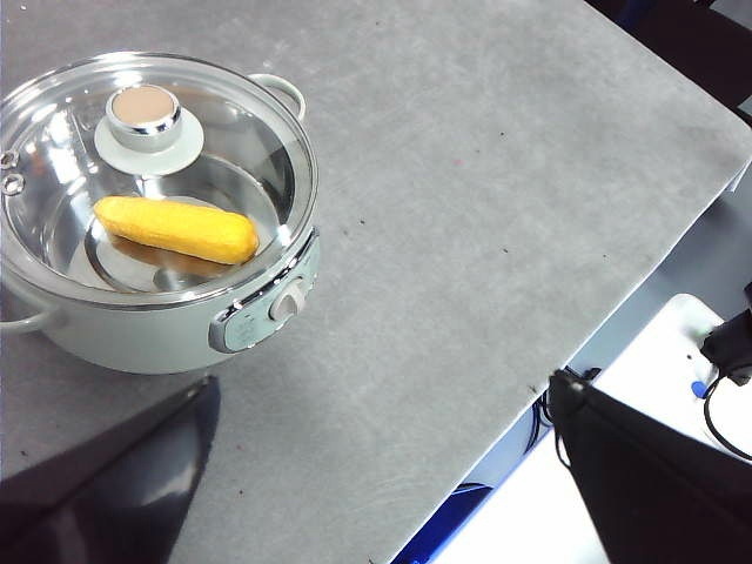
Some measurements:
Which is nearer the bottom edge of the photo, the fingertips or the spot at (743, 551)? the spot at (743, 551)
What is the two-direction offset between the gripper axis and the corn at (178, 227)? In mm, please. left 163mm; down 35mm
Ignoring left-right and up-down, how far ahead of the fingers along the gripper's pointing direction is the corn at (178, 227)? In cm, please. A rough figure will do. approximately 30cm
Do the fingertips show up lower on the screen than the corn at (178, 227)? yes
